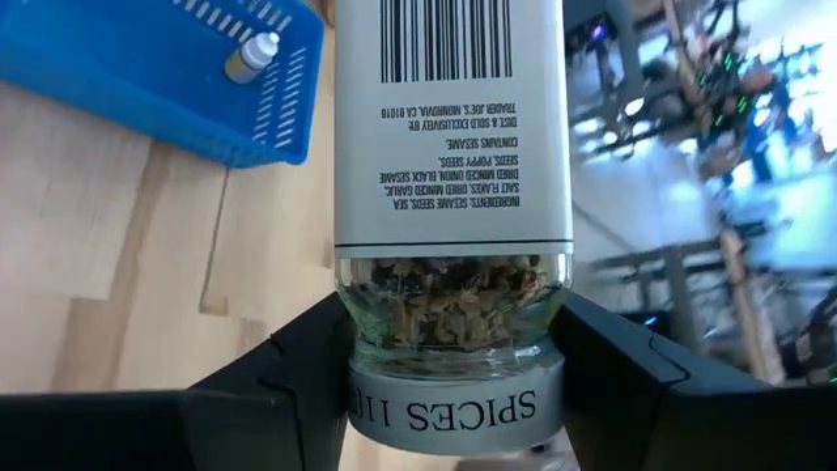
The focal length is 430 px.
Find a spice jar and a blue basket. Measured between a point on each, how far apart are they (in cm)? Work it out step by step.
Spice jar: pixel (454, 213), depth ≈ 7.0 cm
Blue basket: pixel (123, 56), depth ≈ 24.1 cm
Difference across the image ≈ 20.0 cm
Depth difference = 24.1 − 7.0 = 17.1 cm
Straight-line distance = √(difference across the image² + depth difference²) = √(20.0² + 17.1²) = 26.3 cm
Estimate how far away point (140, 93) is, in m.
0.191
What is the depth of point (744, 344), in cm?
246.8
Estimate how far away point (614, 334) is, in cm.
7.6
